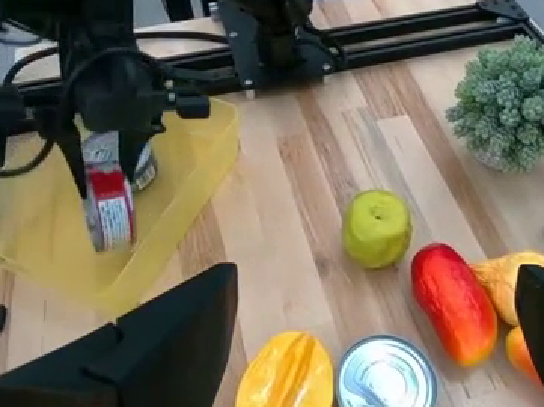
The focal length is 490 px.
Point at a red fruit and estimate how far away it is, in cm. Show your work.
Position in the image: (454, 302)
Edge pixels: (423, 249), (486, 358)
Apparent size = sqrt((486 - 423)^2 + (358 - 249)^2) = 126 px
True size ≈ 10.9 cm
Distance from the camera = focal length * true size / apparent size = 490 * 10.9 / 126 = 42.4 cm
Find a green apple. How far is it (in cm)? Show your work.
Position in the image: (377, 226)
Edge pixels: (376, 190), (376, 267)
Apparent size = 267 - 190 = 77 px
True size ≈ 7.5 cm
Distance from the camera = focal length * true size / apparent size = 490 * 7.5 / 77 = 47.7 cm
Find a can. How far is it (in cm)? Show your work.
Position in the image: (386, 385)
Edge pixels: (336, 388), (436, 388)
Apparent size = 436 - 336 = 100 px
True size ≈ 8.2 cm
Distance from the camera = focal length * true size / apparent size = 490 * 8.2 / 100 = 40.2 cm
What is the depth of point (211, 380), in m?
0.090
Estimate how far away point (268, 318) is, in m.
0.473
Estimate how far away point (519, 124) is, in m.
0.491
